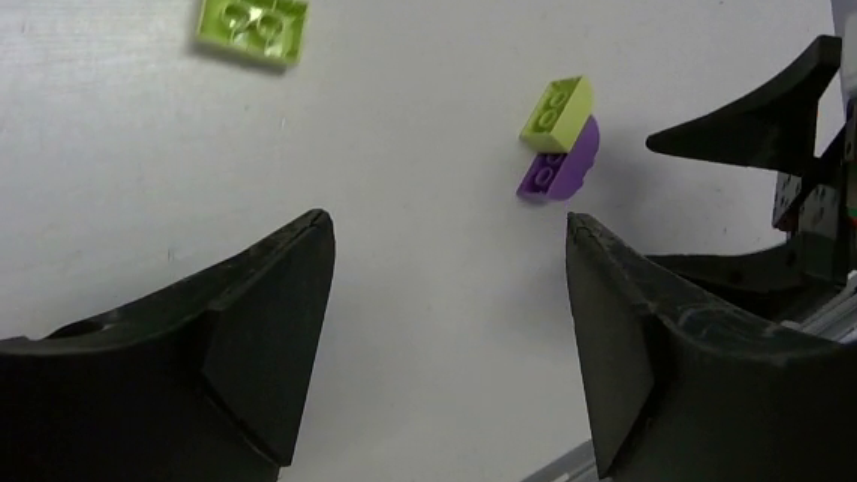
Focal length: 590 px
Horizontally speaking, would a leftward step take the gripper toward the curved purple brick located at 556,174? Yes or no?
No.
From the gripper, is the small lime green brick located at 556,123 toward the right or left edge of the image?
Right.
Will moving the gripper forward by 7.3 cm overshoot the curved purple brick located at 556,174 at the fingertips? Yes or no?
No.
